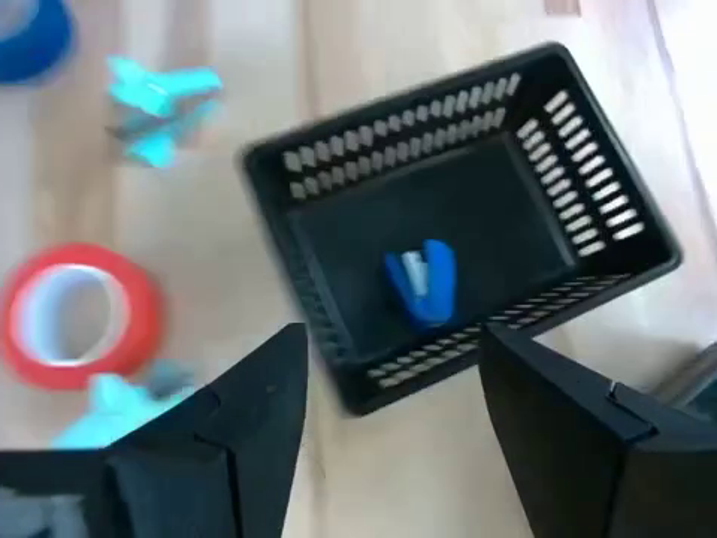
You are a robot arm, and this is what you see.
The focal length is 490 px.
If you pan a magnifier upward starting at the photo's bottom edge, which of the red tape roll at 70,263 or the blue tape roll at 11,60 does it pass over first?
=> The red tape roll.
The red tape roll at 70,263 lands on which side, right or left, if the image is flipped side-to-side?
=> Right.
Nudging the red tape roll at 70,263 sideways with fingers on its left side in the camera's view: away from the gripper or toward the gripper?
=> Toward the gripper.
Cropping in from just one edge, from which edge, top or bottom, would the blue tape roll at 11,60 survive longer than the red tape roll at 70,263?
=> Bottom.
